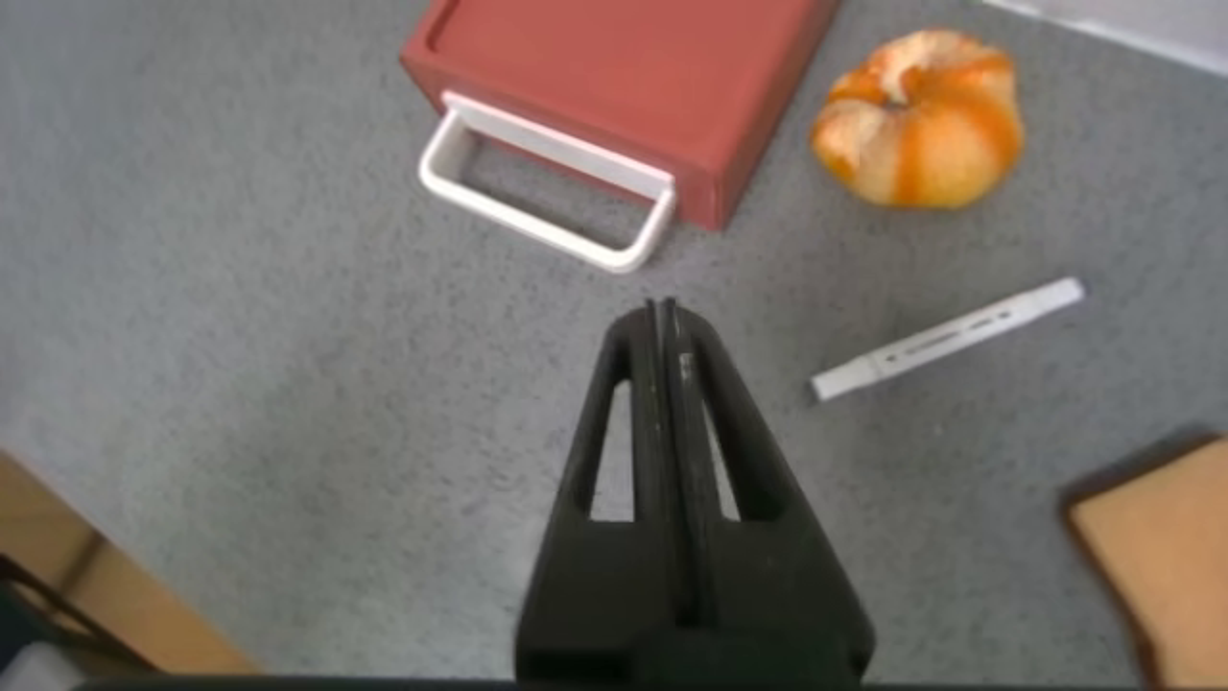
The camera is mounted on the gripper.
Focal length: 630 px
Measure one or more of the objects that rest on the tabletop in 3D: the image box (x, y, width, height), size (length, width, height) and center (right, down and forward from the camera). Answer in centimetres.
1. orange pumpkin: [812, 31, 213, 176], [10.2, 9.7, 4.7], [16.3, -11.9, 33.9] cm

